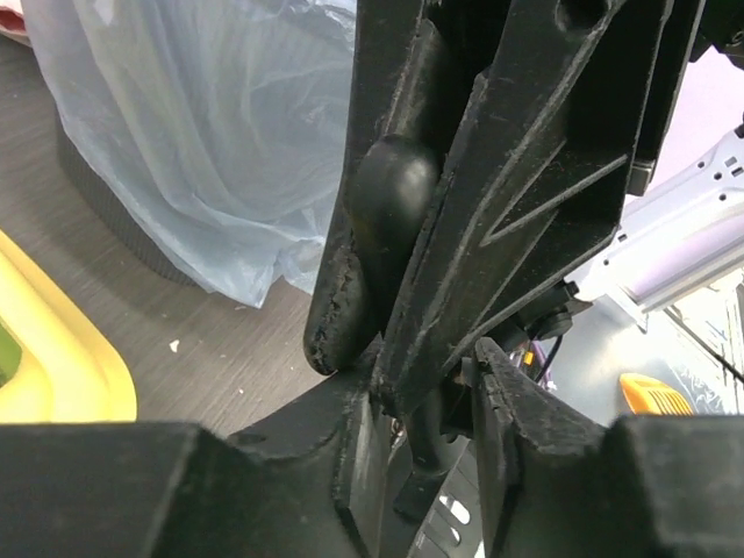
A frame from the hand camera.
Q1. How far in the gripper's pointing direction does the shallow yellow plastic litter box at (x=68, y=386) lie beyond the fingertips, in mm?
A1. Approximately 41 millimeters.

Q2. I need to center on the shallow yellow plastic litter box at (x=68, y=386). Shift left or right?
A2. Confirmed: left.

